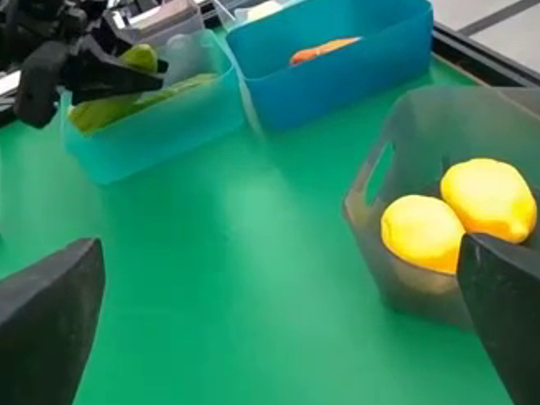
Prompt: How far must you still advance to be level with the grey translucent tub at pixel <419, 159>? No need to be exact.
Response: 0.28 m ahead.

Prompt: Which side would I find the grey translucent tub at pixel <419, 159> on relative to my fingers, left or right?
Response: The answer is right.

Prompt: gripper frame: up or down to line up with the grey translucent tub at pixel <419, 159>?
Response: You'd move down.

